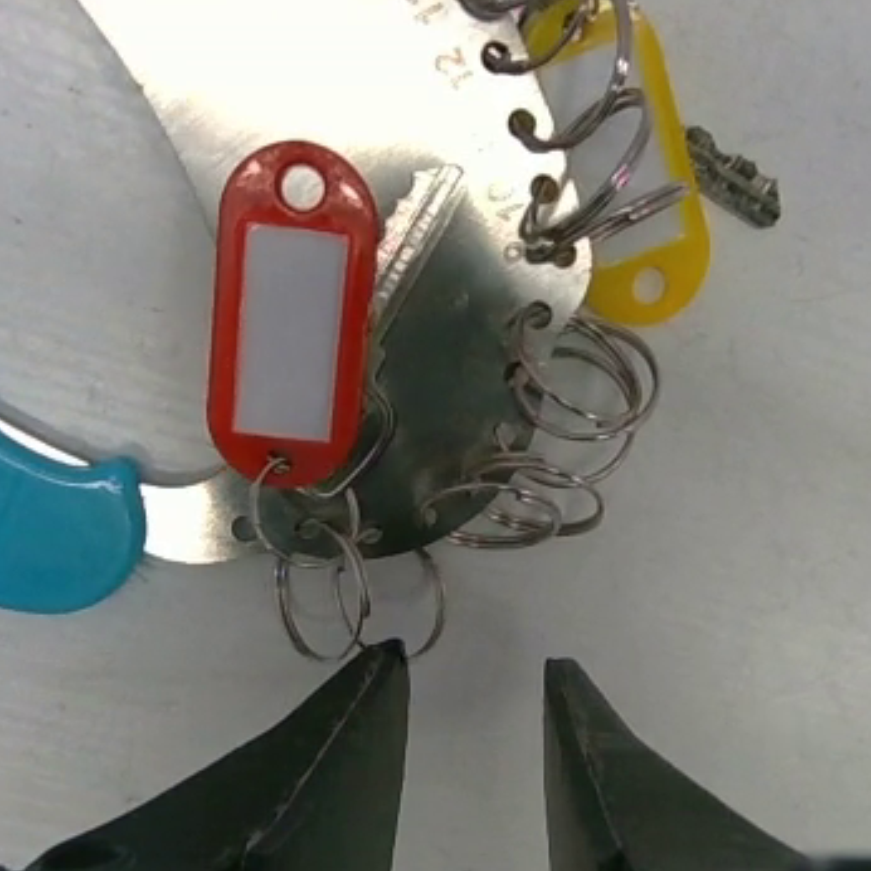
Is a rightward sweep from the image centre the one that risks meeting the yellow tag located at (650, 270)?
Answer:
yes
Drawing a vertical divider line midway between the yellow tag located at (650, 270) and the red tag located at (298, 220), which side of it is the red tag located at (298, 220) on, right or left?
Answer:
left
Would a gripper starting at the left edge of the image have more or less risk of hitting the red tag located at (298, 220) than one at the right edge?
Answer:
more
